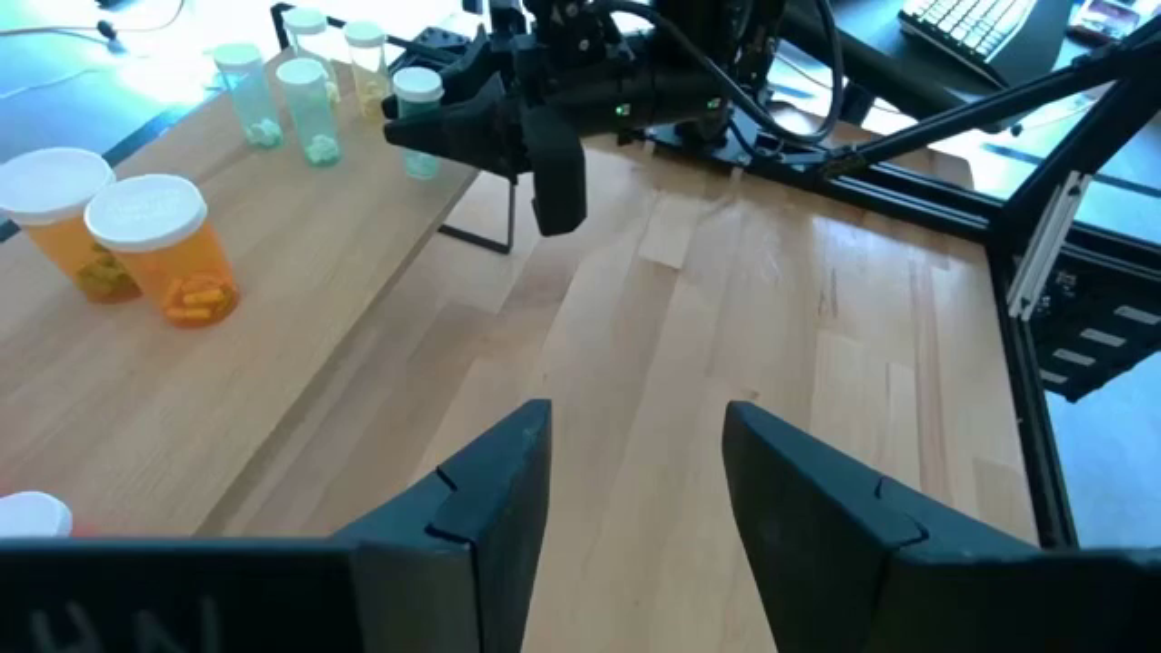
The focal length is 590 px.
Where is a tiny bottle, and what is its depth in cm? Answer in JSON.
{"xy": [236, 57], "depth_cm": 33.5}
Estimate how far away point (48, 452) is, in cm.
25.9
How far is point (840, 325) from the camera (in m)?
0.565
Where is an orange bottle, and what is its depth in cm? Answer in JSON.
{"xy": [147, 224], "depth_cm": 24.8}
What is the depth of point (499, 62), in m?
0.364
